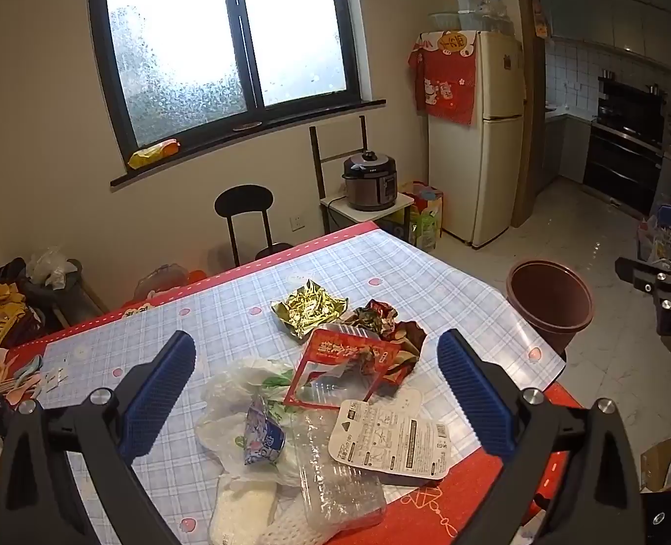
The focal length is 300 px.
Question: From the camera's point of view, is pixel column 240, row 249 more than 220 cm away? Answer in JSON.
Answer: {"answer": false}

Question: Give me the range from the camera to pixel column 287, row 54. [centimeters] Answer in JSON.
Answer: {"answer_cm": 134}

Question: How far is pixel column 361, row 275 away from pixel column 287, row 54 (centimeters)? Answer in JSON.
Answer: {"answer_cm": 139}

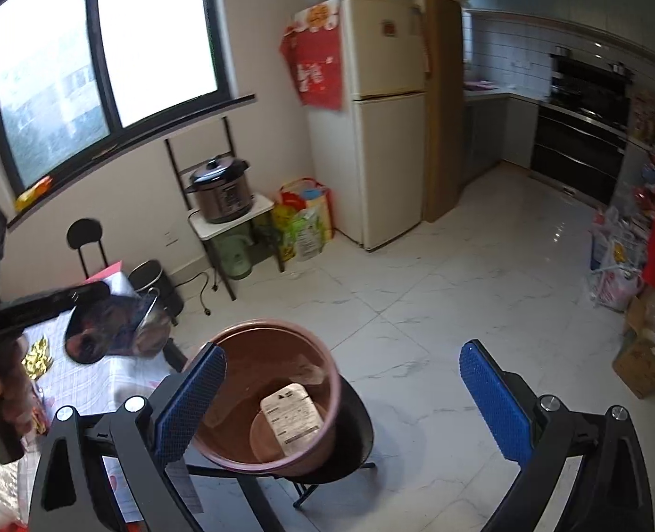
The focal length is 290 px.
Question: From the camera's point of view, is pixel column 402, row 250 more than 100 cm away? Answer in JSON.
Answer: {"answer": true}

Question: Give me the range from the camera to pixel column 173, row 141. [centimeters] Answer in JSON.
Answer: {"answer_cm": 127}

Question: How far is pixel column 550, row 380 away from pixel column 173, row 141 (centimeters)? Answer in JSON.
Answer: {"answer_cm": 214}

